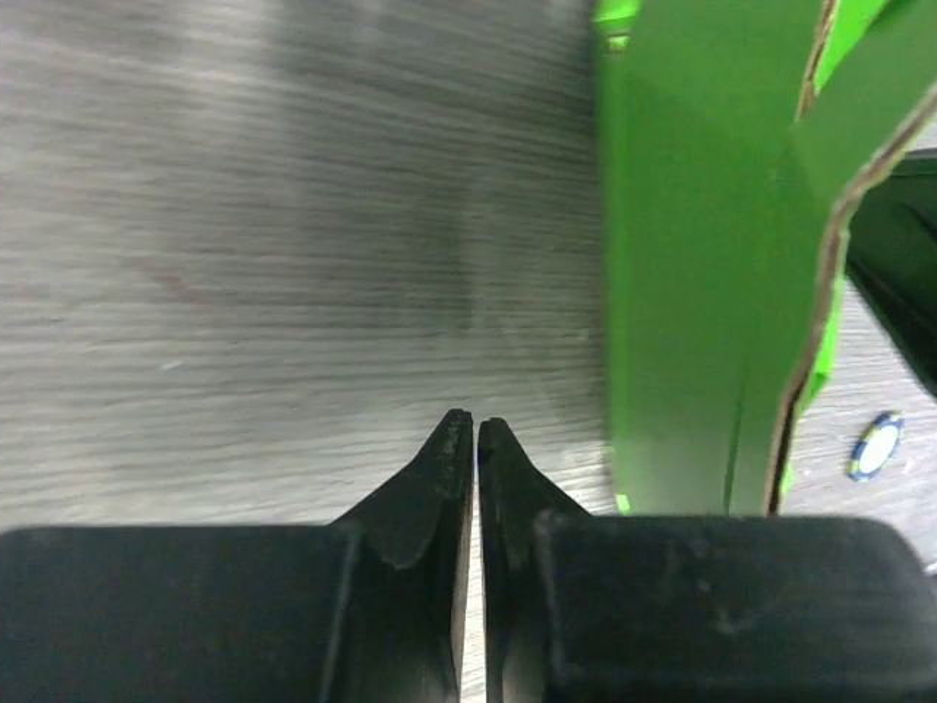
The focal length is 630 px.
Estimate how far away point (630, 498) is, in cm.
20.5
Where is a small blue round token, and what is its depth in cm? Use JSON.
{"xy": [877, 445], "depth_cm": 31.6}
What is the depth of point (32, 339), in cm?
11.3
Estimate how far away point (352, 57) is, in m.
0.121
